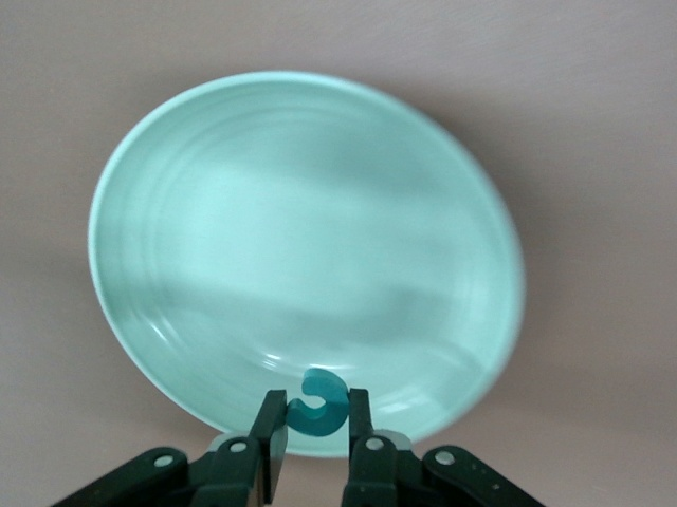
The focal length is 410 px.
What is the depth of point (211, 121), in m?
0.17
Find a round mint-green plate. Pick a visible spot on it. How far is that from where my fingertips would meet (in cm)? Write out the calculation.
Where the fingertips would meet: pixel (315, 412), depth ≈ 16.4 cm
Round mint-green plate: pixel (290, 224), depth ≈ 19.7 cm
Ahead = object depth − fingertip depth = 19.7 − 16.4 = 3.3 cm
Right of the fingertips ≈ -1.4 cm
Down from the fingertips ≈ -7.8 cm
Total distance = √(ahead² + right² + down²) = √(3.3² + (-1.4)² + (-7.8)²) = 8.6 cm
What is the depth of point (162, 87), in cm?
18.1
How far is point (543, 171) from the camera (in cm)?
17.5
